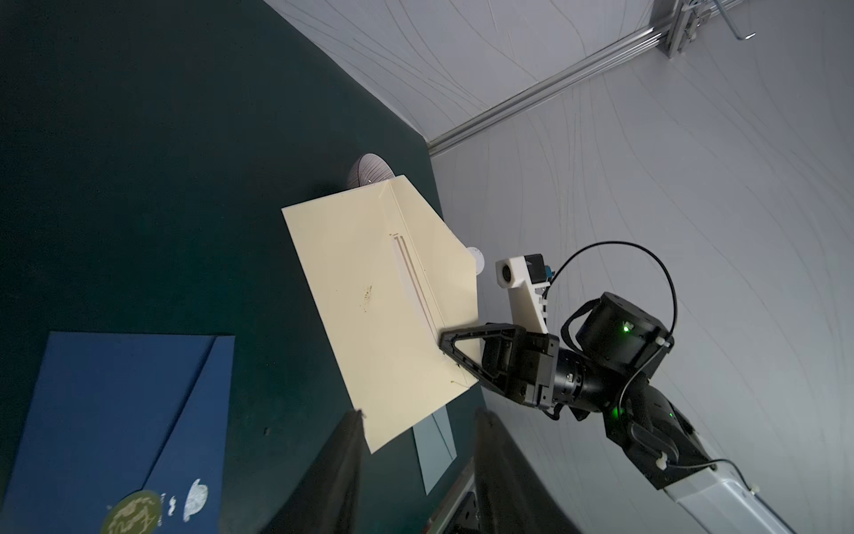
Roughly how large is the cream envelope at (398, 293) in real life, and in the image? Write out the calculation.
Actual size ≈ 21.0 cm
Endpoints: (360, 187), (440, 406)
Apparent size = √((440 − 360)² + (406 − 187)²) = 233 px
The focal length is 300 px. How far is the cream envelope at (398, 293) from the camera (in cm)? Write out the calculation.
Distance from the camera = focal length × actual size ÷ apparent size = 300 × 21.0 ÷ 233 = 27.0 cm
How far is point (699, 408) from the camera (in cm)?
55.7
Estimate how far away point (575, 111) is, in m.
0.707
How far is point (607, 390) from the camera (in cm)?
30.6
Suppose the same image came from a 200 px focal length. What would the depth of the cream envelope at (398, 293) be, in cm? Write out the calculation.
Distance from the camera = focal length × actual size ÷ apparent size = 200 × 21.0 ÷ 233 = 18.0 cm
